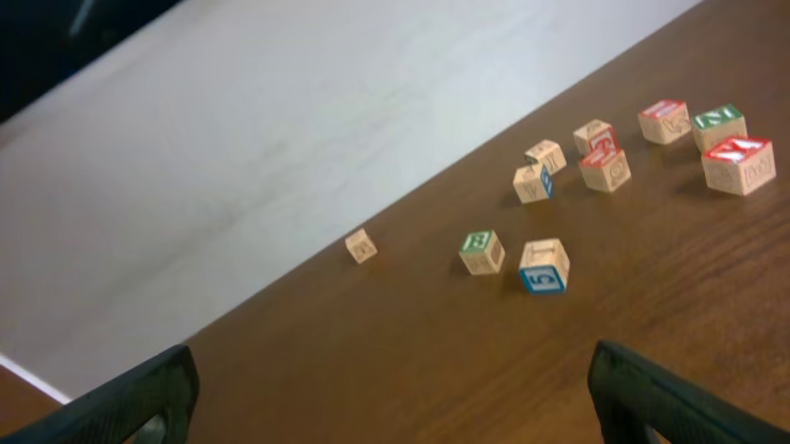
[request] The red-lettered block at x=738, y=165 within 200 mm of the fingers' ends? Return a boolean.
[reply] false
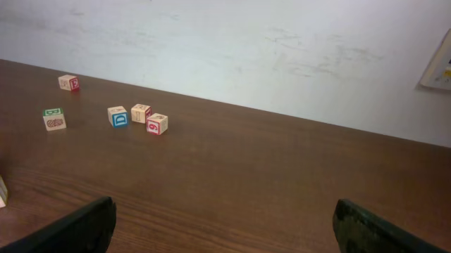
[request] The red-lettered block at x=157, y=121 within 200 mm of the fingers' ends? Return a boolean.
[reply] false
